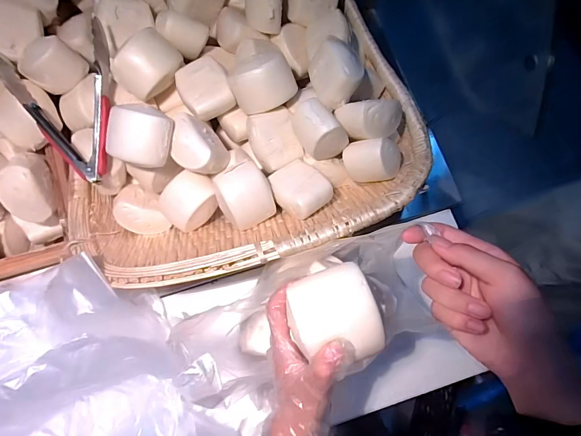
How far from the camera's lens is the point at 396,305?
0.444 m

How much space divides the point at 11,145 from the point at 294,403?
52.5 centimetres

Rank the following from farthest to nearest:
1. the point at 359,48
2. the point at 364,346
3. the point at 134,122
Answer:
the point at 359,48
the point at 134,122
the point at 364,346

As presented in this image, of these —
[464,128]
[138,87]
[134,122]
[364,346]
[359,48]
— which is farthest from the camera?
[464,128]

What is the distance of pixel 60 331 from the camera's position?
484 millimetres

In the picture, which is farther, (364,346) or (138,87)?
(138,87)

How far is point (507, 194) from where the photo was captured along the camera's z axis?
1.140m

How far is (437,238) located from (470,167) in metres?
1.043

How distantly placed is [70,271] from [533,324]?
19.27 inches

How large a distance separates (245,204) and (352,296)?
23.0 cm

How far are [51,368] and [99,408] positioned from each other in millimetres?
89

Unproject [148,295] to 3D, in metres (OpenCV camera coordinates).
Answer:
(-0.214, 0.117, 0.571)

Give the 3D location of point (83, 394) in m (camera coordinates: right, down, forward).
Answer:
(-0.276, 0.236, 0.511)

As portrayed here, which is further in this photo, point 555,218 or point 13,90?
point 555,218

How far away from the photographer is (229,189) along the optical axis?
485 mm

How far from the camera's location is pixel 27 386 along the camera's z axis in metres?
0.470

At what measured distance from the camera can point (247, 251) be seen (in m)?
0.472

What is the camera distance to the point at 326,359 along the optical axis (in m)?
0.298

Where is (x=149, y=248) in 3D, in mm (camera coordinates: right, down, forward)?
(-199, 42, 535)

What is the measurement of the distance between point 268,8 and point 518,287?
478mm

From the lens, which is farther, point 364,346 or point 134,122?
point 134,122

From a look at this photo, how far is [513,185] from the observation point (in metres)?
1.109

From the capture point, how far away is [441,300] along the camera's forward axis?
0.271m
